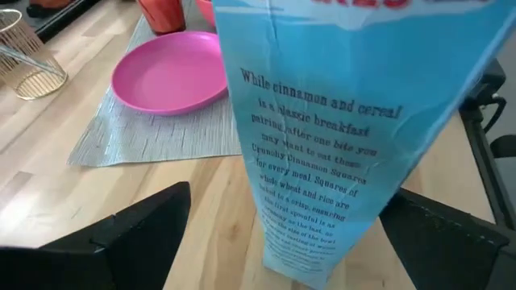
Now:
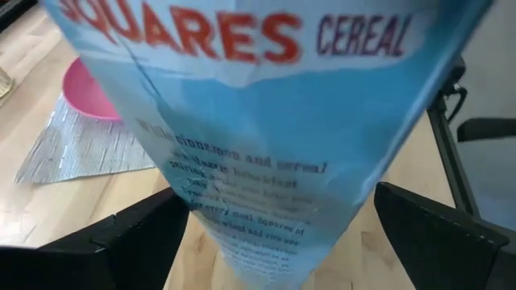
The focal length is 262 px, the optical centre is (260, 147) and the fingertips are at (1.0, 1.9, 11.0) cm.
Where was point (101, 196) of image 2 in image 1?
[143, 181]
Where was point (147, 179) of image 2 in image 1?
[184, 167]
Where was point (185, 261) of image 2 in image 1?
[219, 247]
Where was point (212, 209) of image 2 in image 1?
[274, 169]
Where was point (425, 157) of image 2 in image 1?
[460, 166]
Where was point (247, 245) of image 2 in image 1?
[298, 209]
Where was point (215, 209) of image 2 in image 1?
[277, 169]
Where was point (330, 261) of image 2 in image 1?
[362, 252]
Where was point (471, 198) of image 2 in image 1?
[512, 215]
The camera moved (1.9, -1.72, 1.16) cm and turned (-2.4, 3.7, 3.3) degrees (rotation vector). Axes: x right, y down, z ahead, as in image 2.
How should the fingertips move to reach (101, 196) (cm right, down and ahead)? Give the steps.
Match in image 1: (143, 181)
Lens distortion: small
Corrected for the turn = (143, 181) rotated by (2.4, -3.7, -3.3) degrees = (125, 178)
Parallax in x = 125 − 101 = 24 px
Pixels from centre = 125 − 260 = -135 px
Depth = (focal length × move right − pixels from centre × move ahead) ÷ parallax = (262 × 1.9 − (-135) × 1.16) ÷ 24 = (497.8 − (-156.6)) ÷ 24 = 654.4 ÷ 24 = 27.3 cm
Right of the camera = (x − centre x) × depth ÷ focal length = (101 − 260) × 27.3 ÷ 262 = -16.6 cm
Down from the camera = (y − centre y) × depth ÷ focal length = (196 − 147) × 27.3 ÷ 262 = 5.1 cm
Offset = (right, down, depth) − fingertips = (-16.6, 5.1, 27.3) − (1.0, 1.9, 11.0) = (-17.6, 3.2, 16.3) cm
Between the fingers? no
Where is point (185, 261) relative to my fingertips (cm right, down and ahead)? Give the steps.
Match in image 1: (219, 247)
Lens distortion: small
Corrected for the turn = (219, 247) rotated by (2.4, -3.7, -3.3) degrees = (208, 238)
Parallax in x = 208 − 185 = 23 px
Pixels from centre = 208 − 260 = -52 px
Depth = (focal length × move right − pixels from centre × move ahead) ÷ parallax = (262 × 1.9 − (-52) × 1.16) ÷ 23 = (497.8 − (-60.32)) ÷ 23 = 558.12 ÷ 23 = 24.3 cm
Right of the camera = (x − centre x) × depth ÷ focal length = (185 − 260) × 24.3 ÷ 262 = -7.0 cm
Down from the camera = (y − centre y) × depth ÷ focal length = (261 − 147) × 24.3 ÷ 262 = 10.6 cm
Offset = (right, down, depth) − fingertips = (-7.0, 10.6, 24.3) − (1.0, 1.9, 11.0) = (-8.0, 8.7, 13.3) cm
Between the fingers? no
